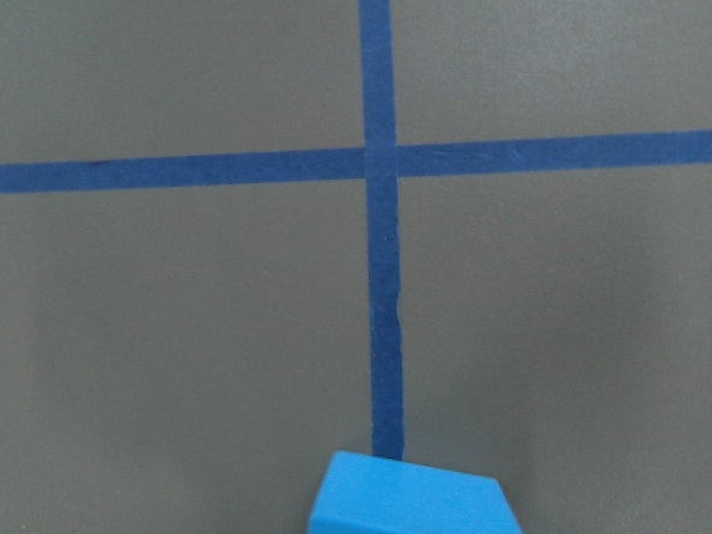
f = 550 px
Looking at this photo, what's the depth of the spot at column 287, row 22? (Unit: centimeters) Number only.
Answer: 17.9
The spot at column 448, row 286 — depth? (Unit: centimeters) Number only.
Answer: 17.3
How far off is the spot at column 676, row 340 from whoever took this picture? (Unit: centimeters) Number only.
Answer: 16.6
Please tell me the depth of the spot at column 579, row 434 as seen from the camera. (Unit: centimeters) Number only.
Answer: 16.8
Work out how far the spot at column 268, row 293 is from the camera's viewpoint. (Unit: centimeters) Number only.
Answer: 17.8
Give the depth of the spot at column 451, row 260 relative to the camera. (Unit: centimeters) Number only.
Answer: 17.3
